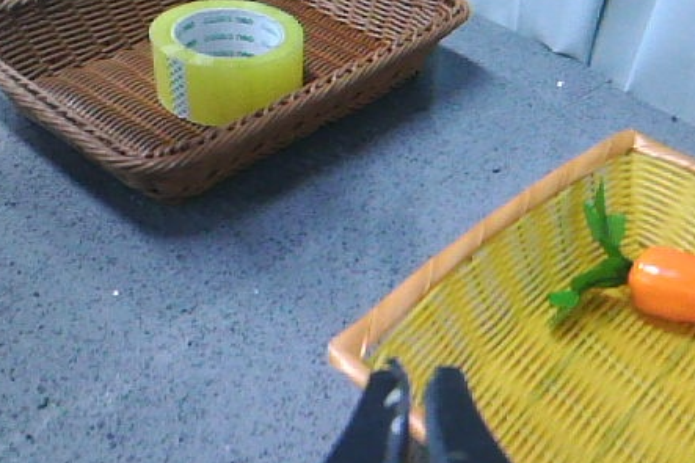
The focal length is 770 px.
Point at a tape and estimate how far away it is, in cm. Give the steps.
Position in the image: (225, 61)
Edges: (154, 70), (301, 50)
Apparent span = √((301 − 154)² + (70 − 50)²) = 148 px
Actual span ≈ 10.5 cm
Distance from the camera = focal length × actual span ÷ apparent span = 770 × 10.5 ÷ 148 = 54.6 cm
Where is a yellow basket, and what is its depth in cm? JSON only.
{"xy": [644, 426], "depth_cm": 40.5}
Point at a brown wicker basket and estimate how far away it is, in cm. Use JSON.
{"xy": [65, 46], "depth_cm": 59.6}
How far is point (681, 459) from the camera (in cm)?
39.3
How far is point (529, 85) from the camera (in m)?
0.682
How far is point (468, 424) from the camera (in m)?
0.093
